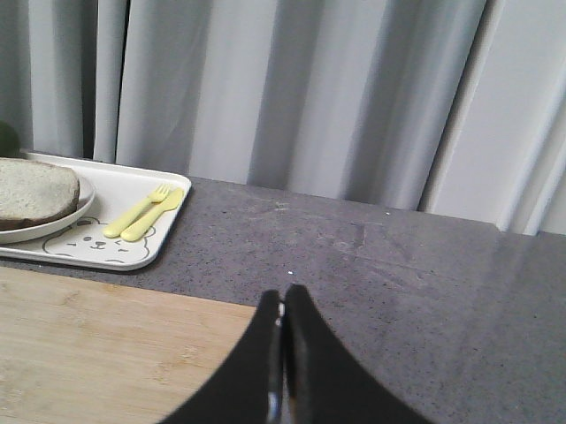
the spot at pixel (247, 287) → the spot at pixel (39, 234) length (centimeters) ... 23.3
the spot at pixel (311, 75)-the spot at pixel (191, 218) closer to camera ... spot at pixel (191, 218)
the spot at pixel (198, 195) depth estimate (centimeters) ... 66.8
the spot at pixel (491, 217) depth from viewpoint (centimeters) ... 73.8
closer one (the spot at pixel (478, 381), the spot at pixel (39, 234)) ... spot at pixel (478, 381)
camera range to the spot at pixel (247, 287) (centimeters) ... 47.6
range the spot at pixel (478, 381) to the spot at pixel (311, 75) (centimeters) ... 48.2
